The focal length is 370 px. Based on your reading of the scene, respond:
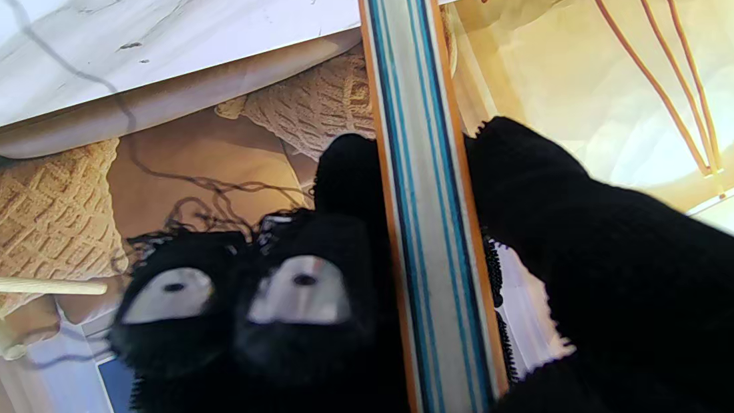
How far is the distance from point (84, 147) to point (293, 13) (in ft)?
1.11

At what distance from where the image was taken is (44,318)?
0.45 m

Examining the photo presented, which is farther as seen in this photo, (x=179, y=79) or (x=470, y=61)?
(x=470, y=61)

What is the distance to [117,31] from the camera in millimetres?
284

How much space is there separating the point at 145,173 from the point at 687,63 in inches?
33.44

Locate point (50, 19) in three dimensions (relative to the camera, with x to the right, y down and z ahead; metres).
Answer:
(-0.215, -0.127, 0.249)

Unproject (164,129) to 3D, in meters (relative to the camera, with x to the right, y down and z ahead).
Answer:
(-0.270, -0.103, 0.492)

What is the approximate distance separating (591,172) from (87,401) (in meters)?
0.75

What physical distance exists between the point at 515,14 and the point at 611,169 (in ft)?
0.93

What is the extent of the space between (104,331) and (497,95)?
62.0 centimetres

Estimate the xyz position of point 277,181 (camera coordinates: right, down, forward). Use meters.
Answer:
(-0.120, -0.034, 0.494)

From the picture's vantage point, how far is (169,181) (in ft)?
1.59

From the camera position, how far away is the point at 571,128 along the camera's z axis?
549 mm

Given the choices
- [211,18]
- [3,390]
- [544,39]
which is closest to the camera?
[211,18]

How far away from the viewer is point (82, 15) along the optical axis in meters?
0.26

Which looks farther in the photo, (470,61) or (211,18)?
(470,61)

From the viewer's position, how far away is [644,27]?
584 millimetres

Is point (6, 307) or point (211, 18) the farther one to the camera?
point (6, 307)

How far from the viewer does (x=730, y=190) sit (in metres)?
0.57

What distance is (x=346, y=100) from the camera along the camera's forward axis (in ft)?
1.69

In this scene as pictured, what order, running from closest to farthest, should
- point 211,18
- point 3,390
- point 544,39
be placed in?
point 211,18 → point 3,390 → point 544,39

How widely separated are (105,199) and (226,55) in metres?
0.26

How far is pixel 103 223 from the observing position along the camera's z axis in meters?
0.47
